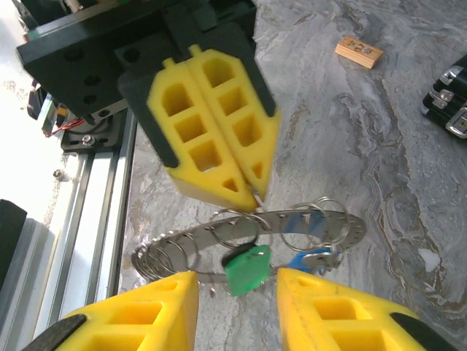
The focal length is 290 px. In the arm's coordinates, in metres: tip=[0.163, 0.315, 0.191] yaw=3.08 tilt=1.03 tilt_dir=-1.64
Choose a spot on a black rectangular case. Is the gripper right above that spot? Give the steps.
Black rectangular case: pixel (449, 102)
Going straight down, the gripper lands at: (235, 334)
Error right in the image ≈ 0.241 m
Error up in the image ≈ 0.216 m
Image right, in the arm's axes = (cos(yaw), sin(yaw)) = (cos(3.08), sin(3.08)) = (-0.998, 0.062)
Image up, in the arm's axes = (-sin(yaw), cos(yaw)) = (-0.062, -0.998)
Move = error right × image right + error up × image up = 0.241 × (-0.998, 0.062) + 0.216 × (-0.062, -0.998) = (-0.254, -0.201) m
New position = tip + move = (0.163, 0.315) + (-0.254, -0.201) = (-0.091, 0.114) m
Distance to move = √((-0.254)² + (-0.201)²) = 0.324 m
Lined up (within 0.02 m)? 0.324 ≥ 0.02, so no
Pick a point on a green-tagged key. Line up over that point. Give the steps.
Green-tagged key: pixel (246, 267)
Going straight down, the gripper lands at: (235, 334)
Error right in the image ≈ 0.005 m
Error up in the image ≈ 0.013 m
Image right, in the arm's axes = (cos(yaw), sin(yaw)) = (cos(3.08), sin(3.08)) = (-0.998, 0.062)
Image up, in the arm's axes = (-sin(yaw), cos(yaw)) = (-0.062, -0.998)
Move = error right × image right + error up × image up = 0.005 × (-0.998, 0.062) + 0.013 × (-0.062, -0.998) = (-0.006, -0.013) m
New position = tip + move = (0.163, 0.315) + (-0.006, -0.013) = (0.157, 0.302) m
Distance to move = √((-0.006)² + (-0.013)²) = 0.014 m
Lined up already (within 0.02 m)? 0.014 < 0.02, so yes
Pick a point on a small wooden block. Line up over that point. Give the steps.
Small wooden block: pixel (359, 51)
Going straight down, the gripper lands at: (235, 334)
Error right in the image ≈ 0.184 m
Error up in the image ≈ 0.350 m
Image right, in the arm's axes = (cos(yaw), sin(yaw)) = (cos(3.08), sin(3.08)) = (-0.998, 0.062)
Image up, in the arm's axes = (-sin(yaw), cos(yaw)) = (-0.062, -0.998)
Move = error right × image right + error up × image up = 0.184 × (-0.998, 0.062) + 0.350 × (-0.062, -0.998) = (-0.205, -0.338) m
New position = tip + move = (0.163, 0.315) + (-0.205, -0.338) = (-0.042, -0.023) m
Distance to move = √((-0.205)² + (-0.338)²) = 0.395 m
Lined up already (within 0.02 m)? 0.395 ≥ 0.02, so no
